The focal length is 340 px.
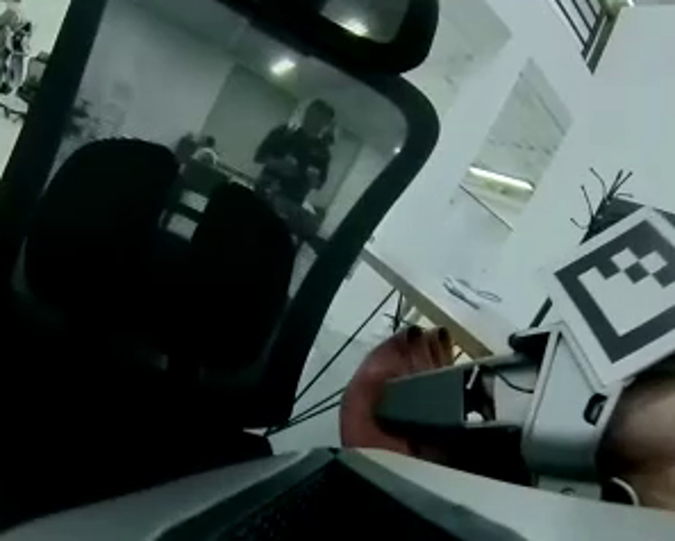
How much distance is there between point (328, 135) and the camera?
1.460 ft

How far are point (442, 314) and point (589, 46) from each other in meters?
3.347

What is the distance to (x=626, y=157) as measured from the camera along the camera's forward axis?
189.7cm

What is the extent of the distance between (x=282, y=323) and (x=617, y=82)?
3.176 metres

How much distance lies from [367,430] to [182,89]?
40.5 centimetres

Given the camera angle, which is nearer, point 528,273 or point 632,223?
point 632,223

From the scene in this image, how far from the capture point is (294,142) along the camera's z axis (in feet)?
1.406

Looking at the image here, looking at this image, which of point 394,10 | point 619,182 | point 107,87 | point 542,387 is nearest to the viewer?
point 542,387

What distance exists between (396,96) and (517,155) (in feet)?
9.477

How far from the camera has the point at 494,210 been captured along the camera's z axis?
3141mm

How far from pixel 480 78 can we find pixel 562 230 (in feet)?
3.899

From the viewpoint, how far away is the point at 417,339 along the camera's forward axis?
224 mm

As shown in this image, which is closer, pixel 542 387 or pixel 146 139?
pixel 542 387

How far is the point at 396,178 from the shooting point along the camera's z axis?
475mm

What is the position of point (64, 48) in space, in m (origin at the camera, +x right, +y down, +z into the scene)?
(-0.302, -0.250, 0.282)

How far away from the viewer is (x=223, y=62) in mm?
373

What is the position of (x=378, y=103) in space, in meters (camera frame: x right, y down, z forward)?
(0.058, -0.238, 0.459)

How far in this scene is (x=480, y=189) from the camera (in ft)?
10.028

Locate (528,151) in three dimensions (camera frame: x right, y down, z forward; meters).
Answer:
(1.722, -1.089, 2.786)

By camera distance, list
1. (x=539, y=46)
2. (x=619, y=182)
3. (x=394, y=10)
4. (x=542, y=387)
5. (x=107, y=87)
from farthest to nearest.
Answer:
(x=539, y=46) > (x=619, y=182) > (x=394, y=10) > (x=107, y=87) > (x=542, y=387)

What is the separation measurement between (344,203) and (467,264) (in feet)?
9.933

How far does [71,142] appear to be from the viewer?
30.9 centimetres

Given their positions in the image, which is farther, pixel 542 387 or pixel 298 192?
pixel 298 192
